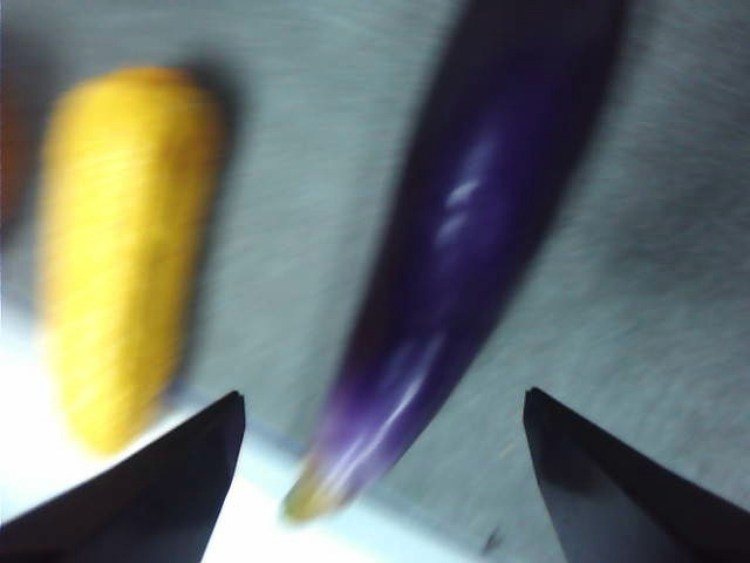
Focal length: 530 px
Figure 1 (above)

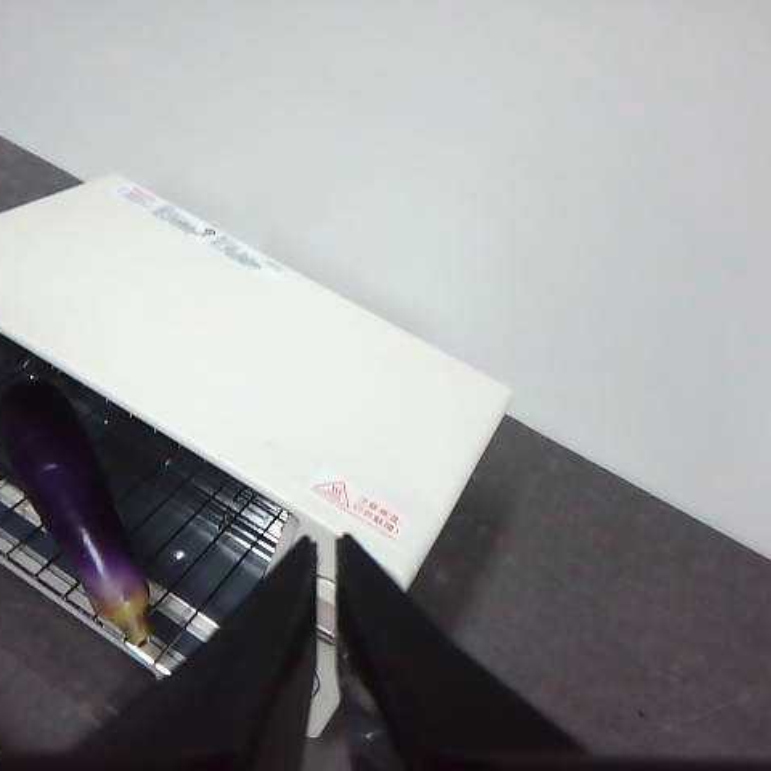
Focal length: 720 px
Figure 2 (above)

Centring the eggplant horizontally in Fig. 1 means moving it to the left.
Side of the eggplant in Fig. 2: left.
